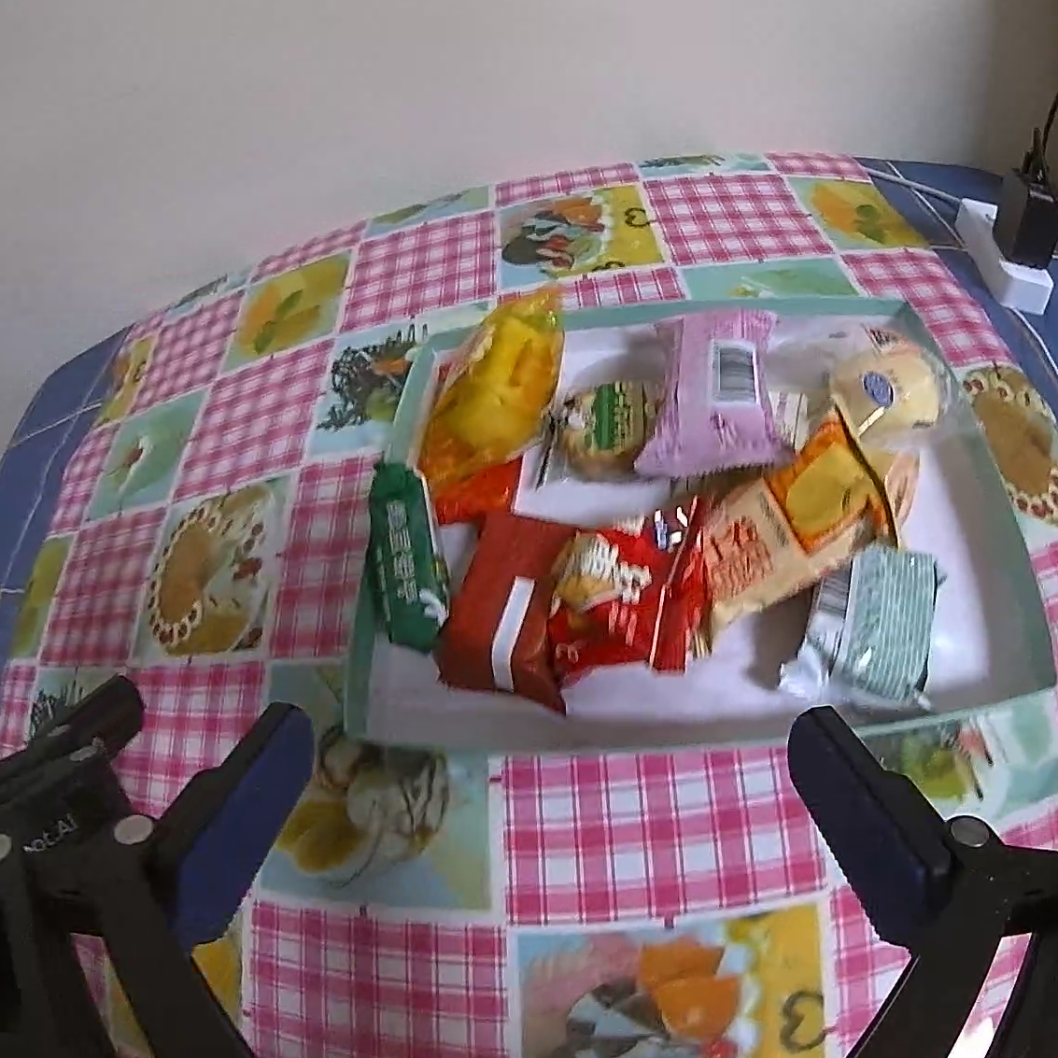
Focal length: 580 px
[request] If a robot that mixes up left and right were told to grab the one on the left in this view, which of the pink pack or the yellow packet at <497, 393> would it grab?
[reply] The pink pack
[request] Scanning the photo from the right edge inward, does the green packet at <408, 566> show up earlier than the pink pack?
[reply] No
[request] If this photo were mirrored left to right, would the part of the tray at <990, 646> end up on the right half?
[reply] No
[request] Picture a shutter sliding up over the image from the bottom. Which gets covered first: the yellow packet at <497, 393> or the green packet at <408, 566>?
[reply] The green packet
